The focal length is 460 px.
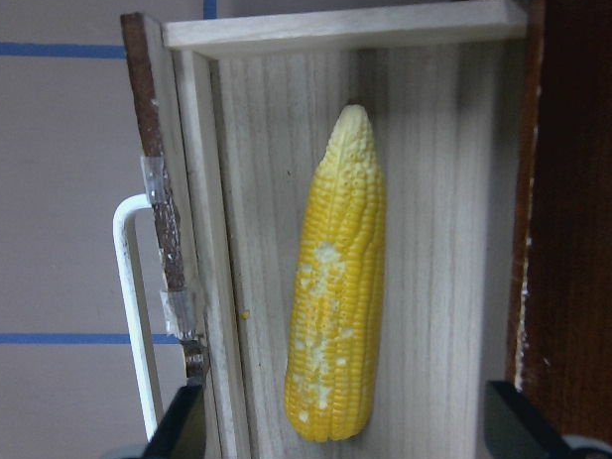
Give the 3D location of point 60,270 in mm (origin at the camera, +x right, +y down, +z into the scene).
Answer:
(-210, 35, 393)

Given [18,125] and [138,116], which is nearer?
[138,116]

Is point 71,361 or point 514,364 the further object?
point 71,361

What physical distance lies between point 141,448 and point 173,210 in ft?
1.08

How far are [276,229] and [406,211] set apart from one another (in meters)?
0.08

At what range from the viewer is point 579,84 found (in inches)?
6.87

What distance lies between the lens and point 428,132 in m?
0.26

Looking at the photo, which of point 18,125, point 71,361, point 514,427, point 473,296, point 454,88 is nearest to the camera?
point 514,427

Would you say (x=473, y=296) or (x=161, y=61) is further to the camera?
(x=473, y=296)

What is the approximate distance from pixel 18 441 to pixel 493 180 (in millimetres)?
466

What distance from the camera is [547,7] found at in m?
0.17

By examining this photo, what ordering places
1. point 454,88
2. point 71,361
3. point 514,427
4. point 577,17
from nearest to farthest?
point 514,427 → point 577,17 → point 454,88 → point 71,361

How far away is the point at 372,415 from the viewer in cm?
30.5

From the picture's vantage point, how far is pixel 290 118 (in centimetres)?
26.2

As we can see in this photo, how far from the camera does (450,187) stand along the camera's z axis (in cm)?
27.0

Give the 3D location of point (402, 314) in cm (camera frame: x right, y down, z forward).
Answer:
(6.0, 5.4, 28.9)

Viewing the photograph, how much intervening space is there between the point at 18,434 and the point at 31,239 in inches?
7.43

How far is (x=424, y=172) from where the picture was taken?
0.880ft

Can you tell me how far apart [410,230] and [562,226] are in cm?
10.0

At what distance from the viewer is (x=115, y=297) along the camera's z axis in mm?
401

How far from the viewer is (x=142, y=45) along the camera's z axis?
18.4 cm

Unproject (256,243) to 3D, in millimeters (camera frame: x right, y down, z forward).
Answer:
(-30, 8, 278)

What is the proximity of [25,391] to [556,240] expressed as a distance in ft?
1.46
